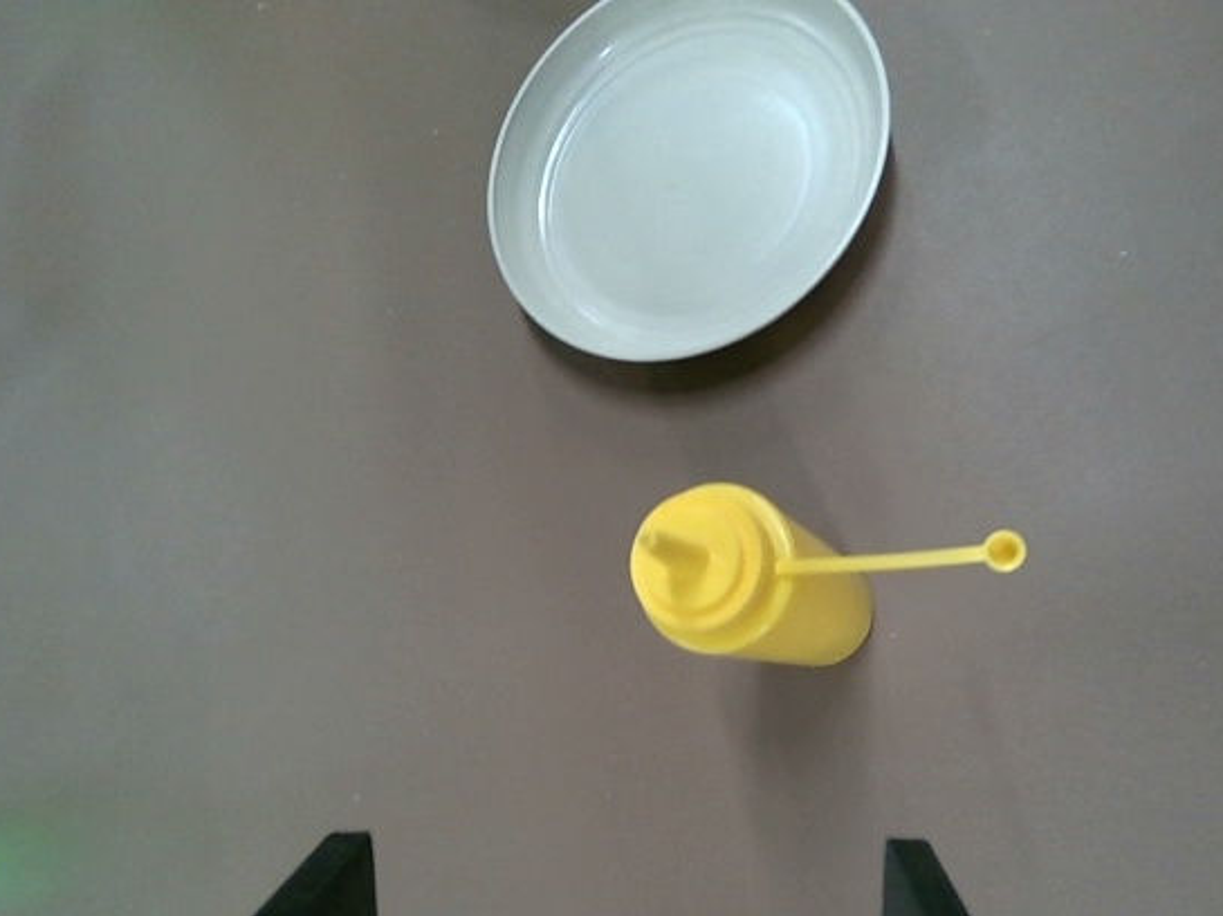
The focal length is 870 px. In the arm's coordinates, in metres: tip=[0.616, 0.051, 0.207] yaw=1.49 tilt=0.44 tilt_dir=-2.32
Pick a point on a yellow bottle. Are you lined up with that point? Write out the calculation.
Yellow bottle: pixel (716, 548)
Where the gripper would land: (841, 758)
Offset right in the image ≈ -0.003 m
Offset up in the image ≈ 0.067 m
Image right, in the arm's axes = (cos(yaw), sin(yaw)) = (cos(1.49), sin(1.49)) = (0.081, 0.997)
Image up, in the arm's axes = (-sin(yaw), cos(yaw)) = (-0.997, 0.081)
Move = offset right * image right + offset up * image up = -0.003 * (0.081, 0.997) + 0.067 * (-0.997, 0.081) = (-0.067, 0.002) m
New position = tip + move = (0.616, 0.051) + (-0.067, 0.002) = (0.549, 0.053) m
Length of the move = sqrt((-0.067)^2 + 0.002^2) = 0.067 m
Lined up (within 0.02 m)? 0.067 >= 0.02, so no
